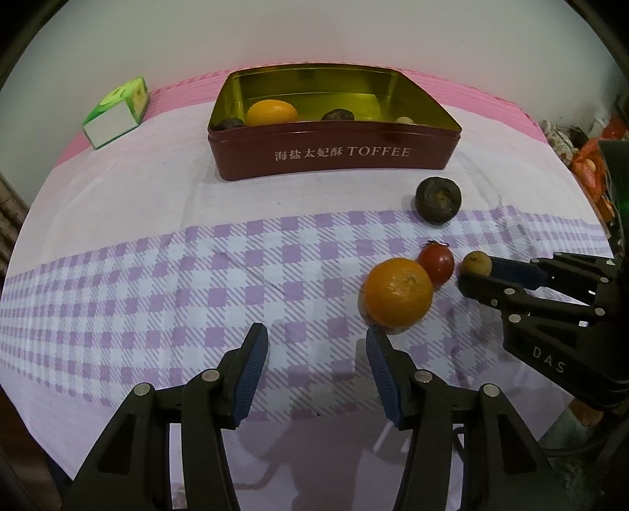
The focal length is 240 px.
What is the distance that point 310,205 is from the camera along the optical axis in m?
0.186

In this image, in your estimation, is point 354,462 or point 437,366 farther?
point 437,366

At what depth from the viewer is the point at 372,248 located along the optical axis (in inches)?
6.73

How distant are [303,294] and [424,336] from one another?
0.085 m

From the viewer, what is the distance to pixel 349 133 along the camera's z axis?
173 millimetres

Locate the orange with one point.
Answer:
(397, 293)

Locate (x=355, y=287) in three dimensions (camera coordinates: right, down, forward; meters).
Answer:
(0.027, 0.014, 0.158)

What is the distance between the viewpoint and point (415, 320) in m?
0.129

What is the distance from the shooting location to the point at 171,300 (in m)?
0.146

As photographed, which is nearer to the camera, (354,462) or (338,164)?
(354,462)

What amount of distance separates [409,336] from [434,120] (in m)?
0.241

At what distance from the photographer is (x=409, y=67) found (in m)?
0.371

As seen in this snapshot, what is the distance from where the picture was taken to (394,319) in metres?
0.127

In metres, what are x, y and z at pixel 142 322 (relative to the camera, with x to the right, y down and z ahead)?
(-0.124, 0.040, 0.138)

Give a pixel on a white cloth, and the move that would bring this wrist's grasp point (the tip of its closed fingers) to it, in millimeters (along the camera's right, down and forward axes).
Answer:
[165,204], offset (-136, -91, 54)

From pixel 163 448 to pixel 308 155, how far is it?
0.209 metres

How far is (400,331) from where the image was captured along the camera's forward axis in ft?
0.474

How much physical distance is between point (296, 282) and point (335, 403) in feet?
0.261

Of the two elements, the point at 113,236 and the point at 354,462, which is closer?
the point at 354,462
